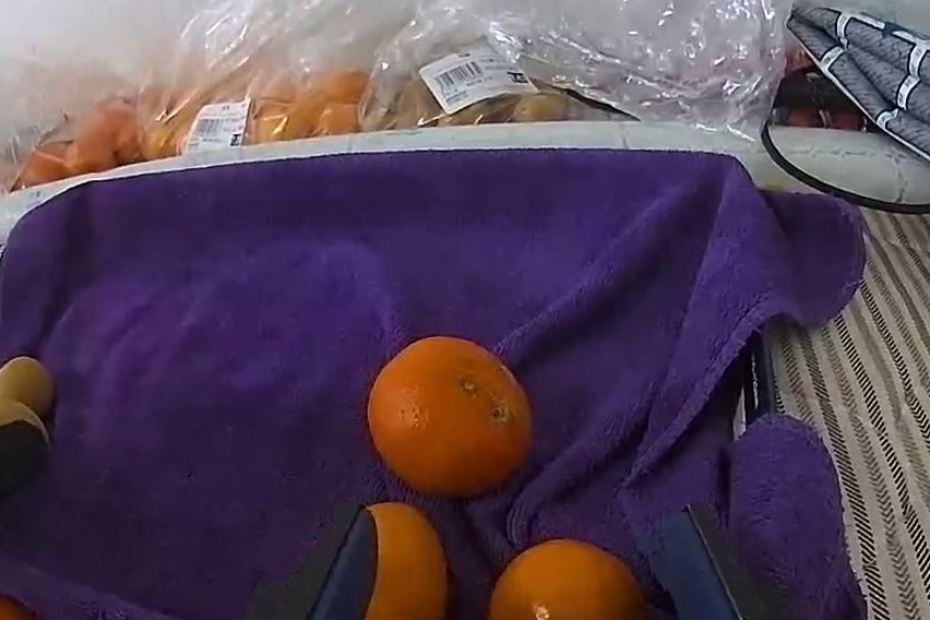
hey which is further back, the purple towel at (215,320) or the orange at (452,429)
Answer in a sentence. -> The purple towel is deeper.
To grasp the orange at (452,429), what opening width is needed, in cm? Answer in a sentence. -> It measures about 4.1 centimeters.
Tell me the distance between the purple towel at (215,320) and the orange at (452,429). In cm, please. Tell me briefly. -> Somewhere around 14.0 centimeters.
